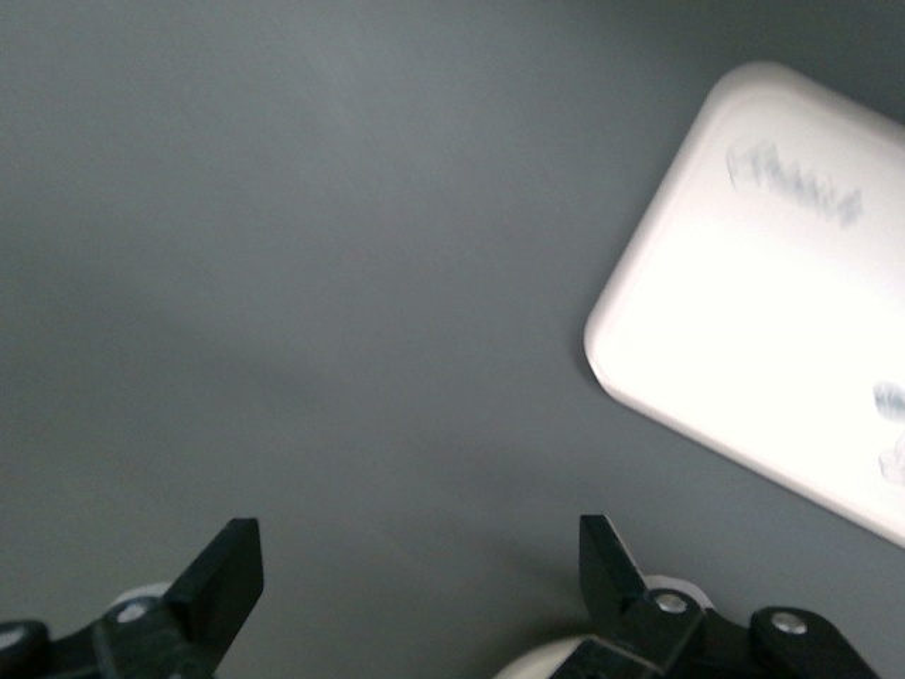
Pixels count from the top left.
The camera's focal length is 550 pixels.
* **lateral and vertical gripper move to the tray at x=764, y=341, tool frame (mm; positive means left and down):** -210, -48
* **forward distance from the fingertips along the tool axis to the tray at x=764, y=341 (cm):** 19.5
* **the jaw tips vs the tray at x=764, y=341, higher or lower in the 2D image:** lower
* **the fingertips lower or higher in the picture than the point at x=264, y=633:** higher
